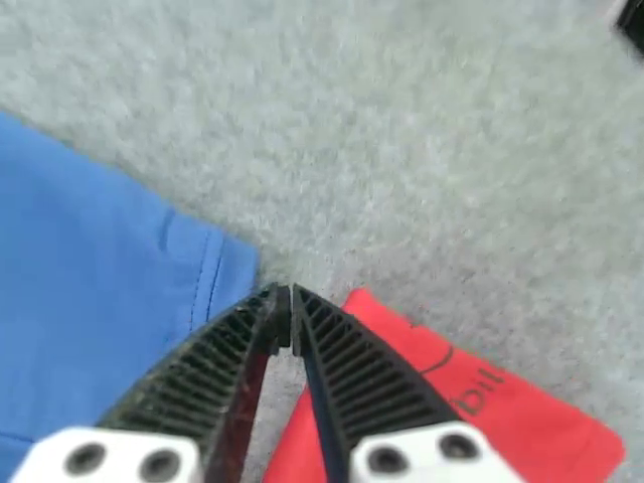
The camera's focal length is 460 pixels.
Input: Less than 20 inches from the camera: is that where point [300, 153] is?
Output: yes
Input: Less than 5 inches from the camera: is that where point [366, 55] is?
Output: no
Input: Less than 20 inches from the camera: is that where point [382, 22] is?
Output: yes
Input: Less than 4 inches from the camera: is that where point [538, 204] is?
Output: no
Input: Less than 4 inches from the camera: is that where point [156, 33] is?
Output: no
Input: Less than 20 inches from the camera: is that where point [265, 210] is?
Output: yes
